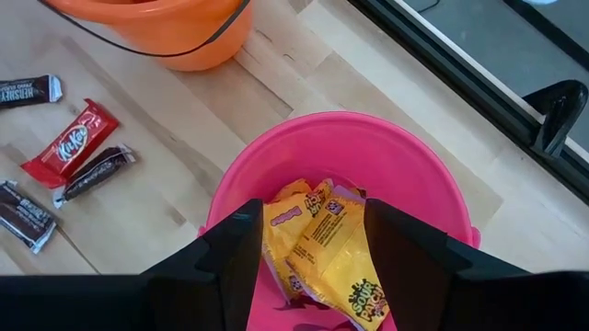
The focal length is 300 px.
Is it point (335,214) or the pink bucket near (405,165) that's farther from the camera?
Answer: Point (335,214)
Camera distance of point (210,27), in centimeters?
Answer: 20.2 centimeters
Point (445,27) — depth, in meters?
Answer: 1.252 meters
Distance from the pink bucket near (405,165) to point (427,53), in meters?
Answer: 0.164 meters
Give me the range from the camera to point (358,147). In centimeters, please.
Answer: 20.0 centimeters
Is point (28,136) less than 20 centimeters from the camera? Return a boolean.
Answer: False
